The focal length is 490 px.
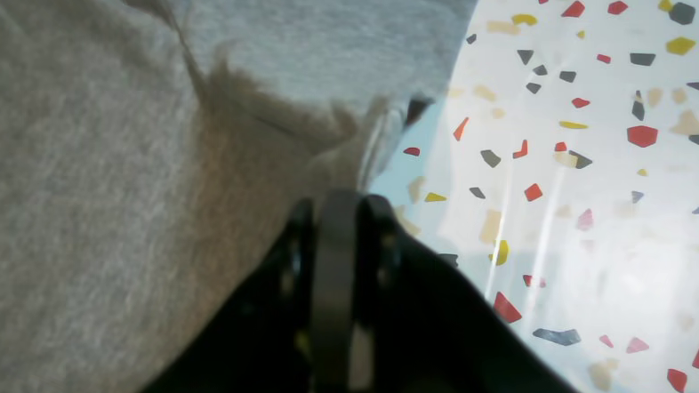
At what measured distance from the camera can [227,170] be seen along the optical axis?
24.7 cm

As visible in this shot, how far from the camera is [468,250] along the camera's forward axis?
226 millimetres

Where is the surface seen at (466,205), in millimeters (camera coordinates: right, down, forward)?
(56, 5, 235)

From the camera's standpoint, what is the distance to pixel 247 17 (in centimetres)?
28.2

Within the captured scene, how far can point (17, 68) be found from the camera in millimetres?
269

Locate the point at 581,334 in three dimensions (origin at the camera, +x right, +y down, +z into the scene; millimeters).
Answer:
(101, 61, 208)

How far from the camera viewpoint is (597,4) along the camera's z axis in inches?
10.87

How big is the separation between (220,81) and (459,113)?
12.4 centimetres

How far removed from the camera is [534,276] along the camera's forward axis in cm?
21.9

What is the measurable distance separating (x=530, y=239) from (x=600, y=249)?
0.032 m

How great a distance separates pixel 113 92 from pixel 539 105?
8.71 inches

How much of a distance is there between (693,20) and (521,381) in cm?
28.6

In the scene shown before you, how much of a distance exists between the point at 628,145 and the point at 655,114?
24 millimetres

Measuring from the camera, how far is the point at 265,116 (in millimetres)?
248

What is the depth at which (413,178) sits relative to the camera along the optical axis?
0.241 m

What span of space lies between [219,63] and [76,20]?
0.088 metres

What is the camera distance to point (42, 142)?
9.90 inches

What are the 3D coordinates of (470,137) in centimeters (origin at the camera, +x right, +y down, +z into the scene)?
(6.1, -2.9, 24.9)
